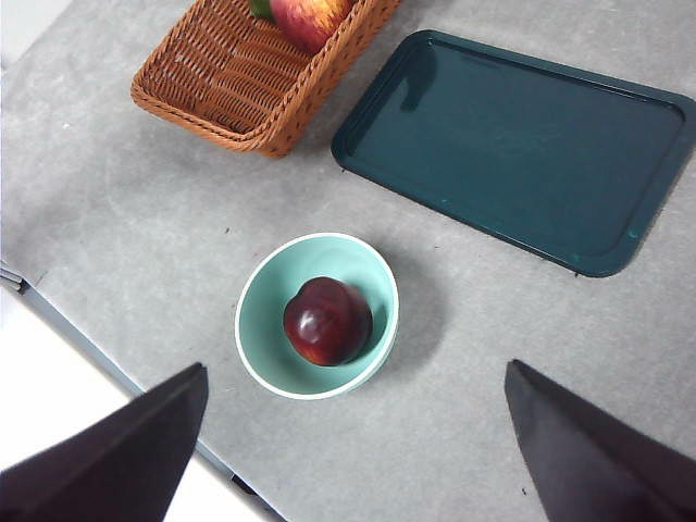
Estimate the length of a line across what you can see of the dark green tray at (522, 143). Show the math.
True size: about 27.0 cm
Edge pixels: (378, 73), (665, 199)
Apparent size = sqrt((665 - 378)^2 + (199 - 73)^2) = 313 px
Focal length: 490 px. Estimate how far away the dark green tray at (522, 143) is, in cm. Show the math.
Distance from the camera = focal length * true size / apparent size = 490 * 27.0 / 313 = 42.3 cm
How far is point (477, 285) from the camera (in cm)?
36.9
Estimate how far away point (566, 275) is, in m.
0.353
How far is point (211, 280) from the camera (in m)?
0.443
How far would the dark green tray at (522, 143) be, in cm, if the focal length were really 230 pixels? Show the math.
Distance from the camera = focal length * true size / apparent size = 230 * 27.0 / 313 = 19.8 cm
